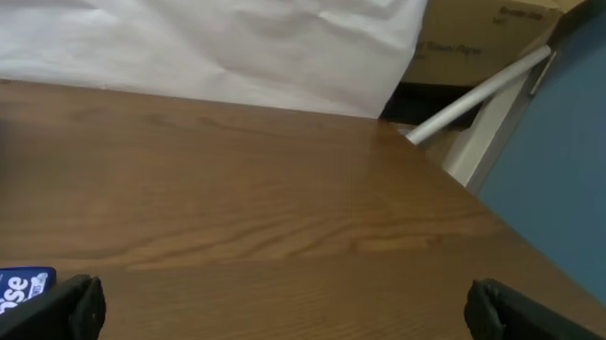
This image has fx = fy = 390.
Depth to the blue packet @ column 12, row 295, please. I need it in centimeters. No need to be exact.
About 24 cm from the camera.
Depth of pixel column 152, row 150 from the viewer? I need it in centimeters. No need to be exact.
46 cm, roughly.
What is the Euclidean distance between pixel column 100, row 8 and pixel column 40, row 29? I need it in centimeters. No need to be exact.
Somewhere around 8 cm.
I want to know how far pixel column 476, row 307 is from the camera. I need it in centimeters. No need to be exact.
I'd estimate 10 cm.
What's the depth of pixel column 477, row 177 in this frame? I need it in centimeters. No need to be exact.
95 cm or so.
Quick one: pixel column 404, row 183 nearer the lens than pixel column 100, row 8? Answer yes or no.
no
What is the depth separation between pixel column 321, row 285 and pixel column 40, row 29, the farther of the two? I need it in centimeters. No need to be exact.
Roughly 12 cm farther from the camera.
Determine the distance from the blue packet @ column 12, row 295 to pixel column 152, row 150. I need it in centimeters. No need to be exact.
I'd say 25 cm.
